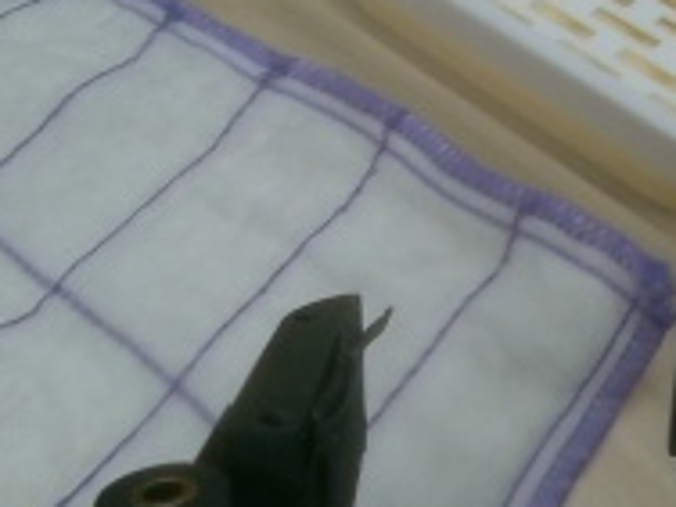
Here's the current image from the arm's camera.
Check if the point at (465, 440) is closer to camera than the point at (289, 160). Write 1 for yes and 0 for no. 1
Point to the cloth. (12, 285)
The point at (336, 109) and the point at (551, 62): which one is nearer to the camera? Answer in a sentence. That would be the point at (551, 62).
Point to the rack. (587, 23)
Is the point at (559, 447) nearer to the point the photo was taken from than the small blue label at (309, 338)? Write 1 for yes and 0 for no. The camera can't see the small blue label from here.
